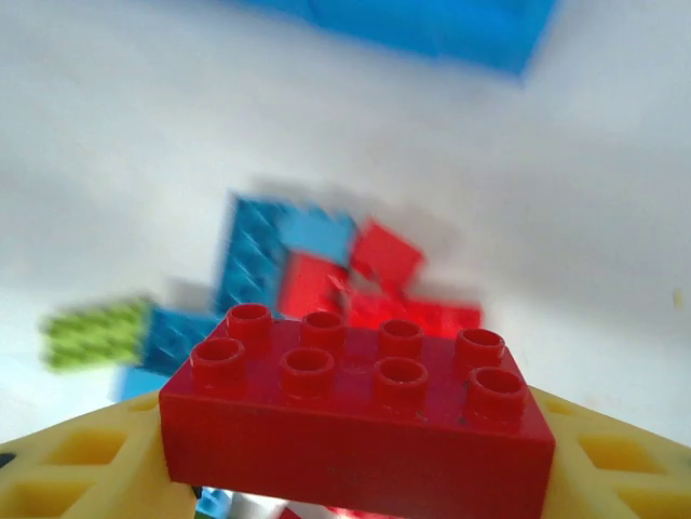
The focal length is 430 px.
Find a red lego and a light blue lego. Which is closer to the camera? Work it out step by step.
Red lego: at (433, 431), depth ≈ 6.3 cm
Light blue lego: at (317, 233), depth ≈ 20.1 cm
Comparison: 6.3 < 20.1
Closer to the camera: red lego
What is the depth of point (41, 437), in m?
0.067
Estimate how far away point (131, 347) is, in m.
0.232
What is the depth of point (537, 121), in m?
0.223
